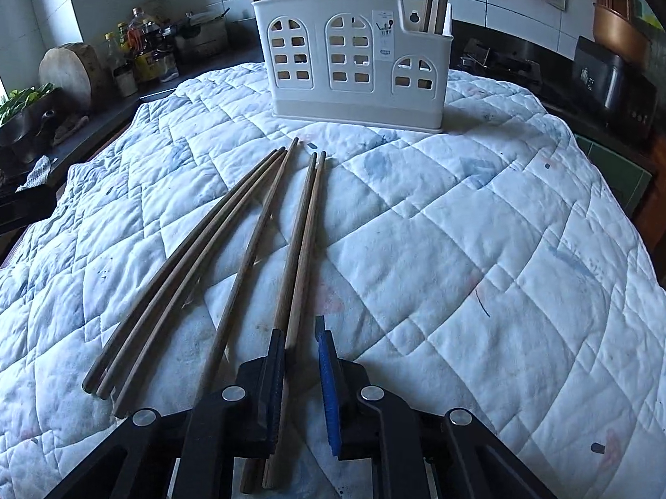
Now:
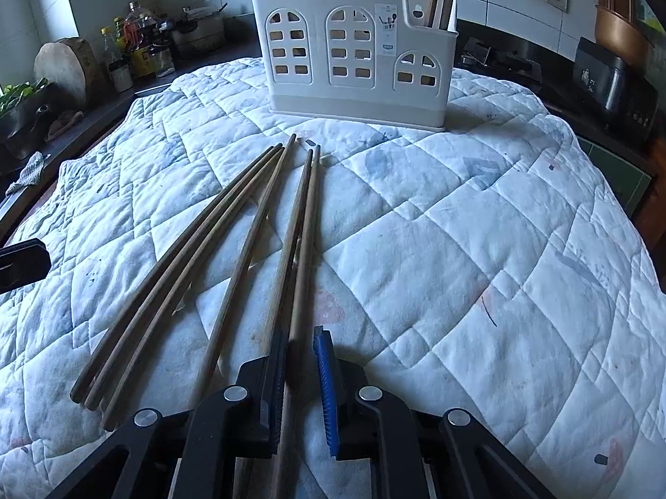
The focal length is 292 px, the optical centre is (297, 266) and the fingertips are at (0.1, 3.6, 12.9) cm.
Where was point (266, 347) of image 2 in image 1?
[267, 342]
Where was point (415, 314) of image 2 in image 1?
[410, 305]
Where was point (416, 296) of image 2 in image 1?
[411, 289]
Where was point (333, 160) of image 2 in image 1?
[334, 162]
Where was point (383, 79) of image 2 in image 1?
[382, 83]
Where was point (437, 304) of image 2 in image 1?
[432, 296]
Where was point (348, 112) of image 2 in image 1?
[348, 115]
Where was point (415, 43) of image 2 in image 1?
[412, 48]
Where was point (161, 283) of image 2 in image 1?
[170, 279]
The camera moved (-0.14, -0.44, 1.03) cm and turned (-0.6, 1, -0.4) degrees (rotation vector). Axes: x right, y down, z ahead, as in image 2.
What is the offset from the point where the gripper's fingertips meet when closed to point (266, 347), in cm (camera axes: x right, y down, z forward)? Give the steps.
Match in image 1: (267, 342)
Lens distortion: too large to triangulate
Estimated depth ≈ 13.0 cm
Right of the camera = (x - centre x) × depth / focal length = (266 - 297) × 13.0 / 292 = -1.4 cm
Down from the camera = (y - centre y) × depth / focal length = (347 - 266) × 13.0 / 292 = 3.6 cm
From the fingertips = (right, down, depth) - fingertips = (-1.4, 3.6, 13.0) - (0.1, 3.6, 12.9) = (-1.5, 0.0, 0.1) cm
Would the fingertips close on that exact spot? yes
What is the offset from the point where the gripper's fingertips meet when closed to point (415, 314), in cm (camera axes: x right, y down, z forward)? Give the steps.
Match in image 1: (410, 305)
Lens distortion: small
Corrected for the turn = (410, 305) rotated by (0.6, -1, 0.4) degrees = (404, 302)
Shift in y = 302 - 314 = -12 px
Pixels from centre = 302 - 266 = 36 px
Depth = (focal length × move down - pixels from centre × move ahead) / shift = (292 × (-0.44) - 36 × 1.03) / (-12) = (-128.48 - 37.08) / (-12) = -165.56 / (-12) = 13.8 cm
Right of the camera ≈ 5.9 cm
Down from the camera ≈ 2.4 cm
From the fingertips = (right, down, depth) - fingertips = (5.9, 2.4, 13.8) - (0.1, 3.6, 12.9) = (5.8, -1.2, 0.9) cm
Would the fingertips close on that exact spot? no
